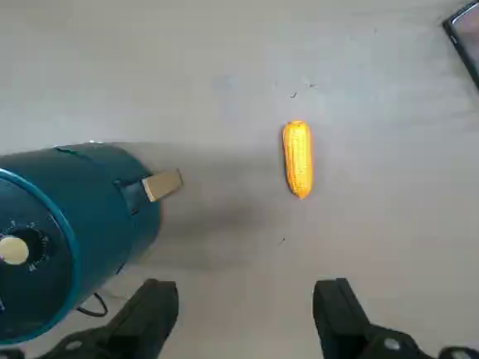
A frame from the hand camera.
Looking at the picture, what's the actual width of the corn?

Something like 4.9 centimeters.

real length of the corn?

My estimate is 13.3 centimeters.

How much distance lies between the tan-tipped handle at [160, 183] and the green air fryer at [58, 231], point to point?

The distance is about 17.1 centimeters.

